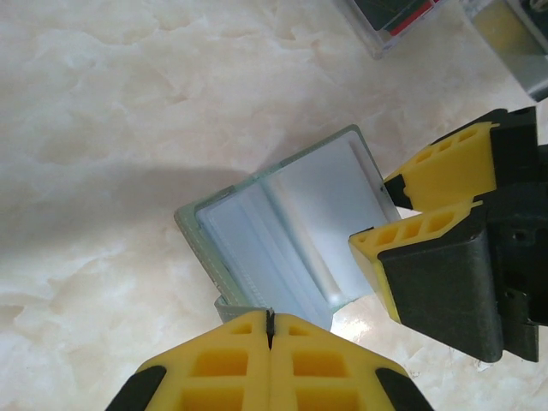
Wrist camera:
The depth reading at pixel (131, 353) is 18.5 centimeters.
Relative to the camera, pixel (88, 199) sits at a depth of 18.4 centimeters.
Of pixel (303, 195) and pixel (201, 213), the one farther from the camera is pixel (303, 195).
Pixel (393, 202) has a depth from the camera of 19.8 centimeters.
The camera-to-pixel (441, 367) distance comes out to 24.4 centimeters.
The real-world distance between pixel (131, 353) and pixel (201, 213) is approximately 10.1 centimeters.
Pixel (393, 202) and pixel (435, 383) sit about 14.5 centimeters from each other.
